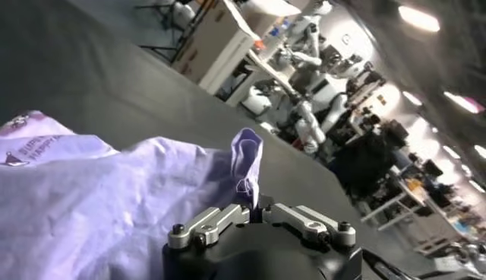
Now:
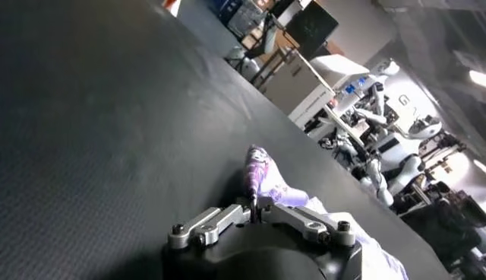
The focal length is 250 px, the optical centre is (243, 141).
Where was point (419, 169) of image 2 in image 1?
[345, 106]
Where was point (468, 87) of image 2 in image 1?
[398, 23]
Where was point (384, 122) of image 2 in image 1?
[319, 63]
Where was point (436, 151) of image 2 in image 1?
[363, 88]
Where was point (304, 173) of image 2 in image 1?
[171, 128]
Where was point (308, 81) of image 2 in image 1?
[229, 26]
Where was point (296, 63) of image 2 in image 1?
[219, 7]
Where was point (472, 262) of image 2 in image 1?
[392, 178]
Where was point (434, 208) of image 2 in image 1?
[364, 139]
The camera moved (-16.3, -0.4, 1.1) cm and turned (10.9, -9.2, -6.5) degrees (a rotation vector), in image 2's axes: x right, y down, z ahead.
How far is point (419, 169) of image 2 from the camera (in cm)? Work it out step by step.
Match in image 1: (345, 106)
Lens distortion: small
Without the rotation = (345, 106) rotated by (-10.9, 9.2, 6.5) degrees = (396, 168)
Disparity in x = 396 - 419 = -23 px
Pixels from centre = 396 - 243 = 153 px
Depth = (focal length · move right - pixels from centre · move ahead) / disparity = (250 · (-16.3) - 153 · 1.1) / (-23) = (-4075 - 168.3) / (-23) = -4243.3 / (-23) = 184.5 cm
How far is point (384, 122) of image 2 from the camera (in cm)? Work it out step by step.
Match in image 1: (319, 63)
Lens distortion: small
Without the rotation = (319, 63) rotated by (-10.9, 9.2, 6.5) degrees = (368, 121)
Disparity in x = 368 - 384 = -16 px
Pixels from centre = 368 - 243 = 125 px
Depth = (focal length · move right - pixels from centre · move ahead) / disparity = (250 · (-16.3) - 125 · 1.1) / (-16) = (-4075 - 137.5) / (-16) = -4212.5 / (-16) = 263.3 cm
